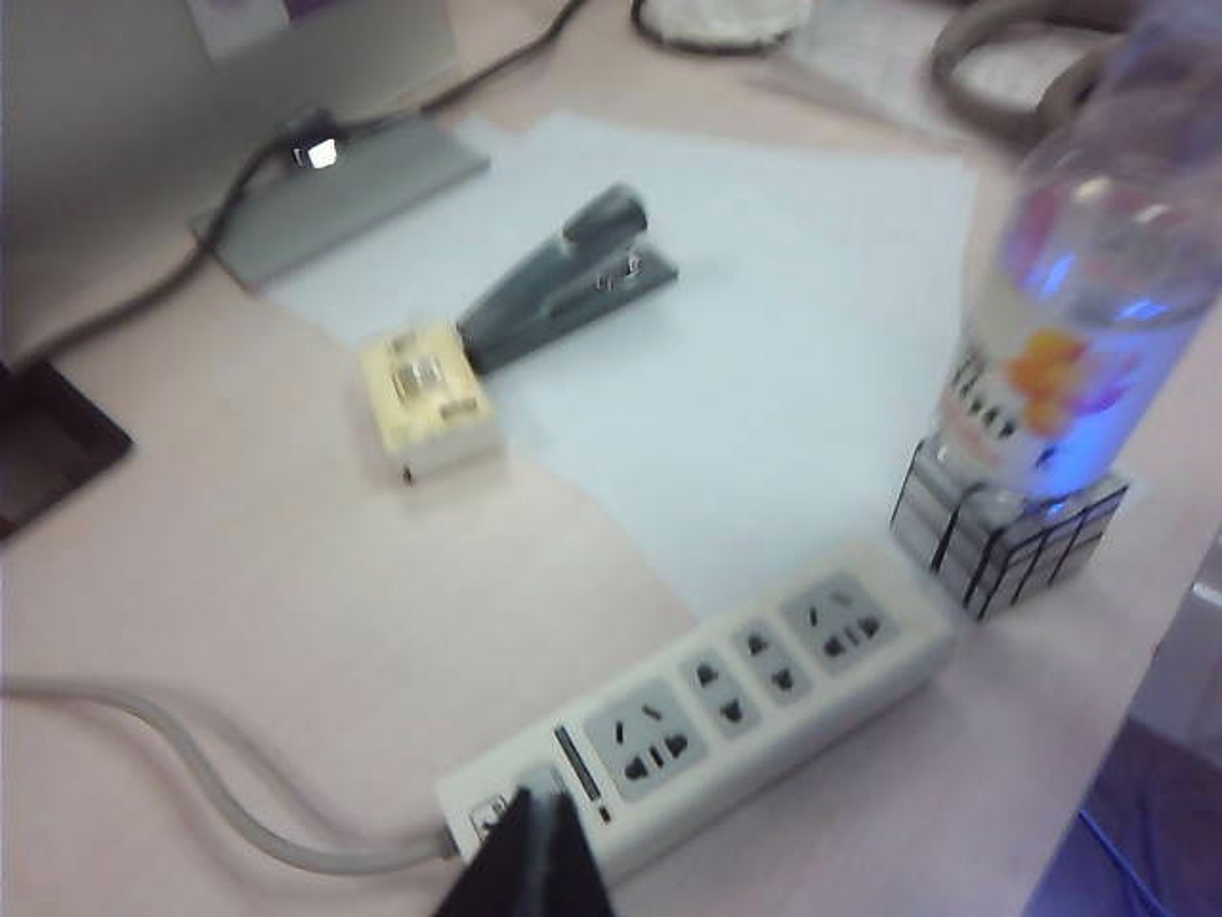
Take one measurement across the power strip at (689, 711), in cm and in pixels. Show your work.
Physical size ≈ 5.9 cm
Endpoints: (656, 654), (741, 799)
Size in pixels = sqrt((741 - 656)^2 + (799 - 654)^2) = 168 px
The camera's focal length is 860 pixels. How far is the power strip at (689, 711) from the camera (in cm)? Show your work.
Depth = focal length * physical size / size in pixels = 860 * 5.9 / 168 = 30.2 cm
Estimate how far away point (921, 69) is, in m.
0.64
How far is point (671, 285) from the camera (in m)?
0.51
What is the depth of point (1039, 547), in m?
0.33
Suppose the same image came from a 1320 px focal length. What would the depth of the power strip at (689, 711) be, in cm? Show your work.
Depth = focal length * physical size / size in pixels = 1320 * 5.9 / 168 = 46.4 cm
